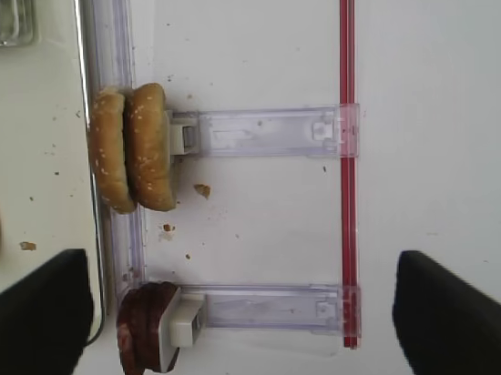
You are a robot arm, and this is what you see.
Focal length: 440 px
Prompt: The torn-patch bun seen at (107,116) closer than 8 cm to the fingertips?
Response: no

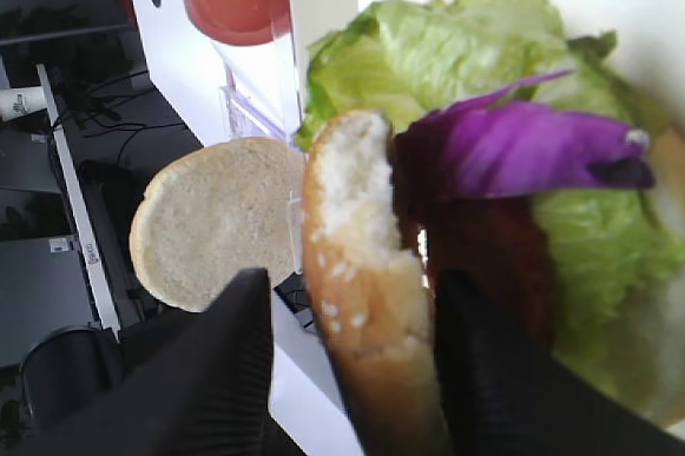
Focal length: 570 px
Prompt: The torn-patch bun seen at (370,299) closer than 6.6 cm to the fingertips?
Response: yes

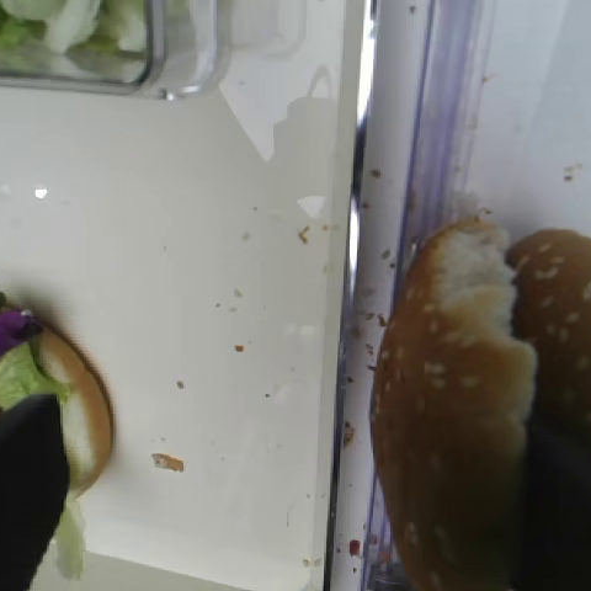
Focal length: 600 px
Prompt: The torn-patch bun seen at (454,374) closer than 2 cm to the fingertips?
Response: no

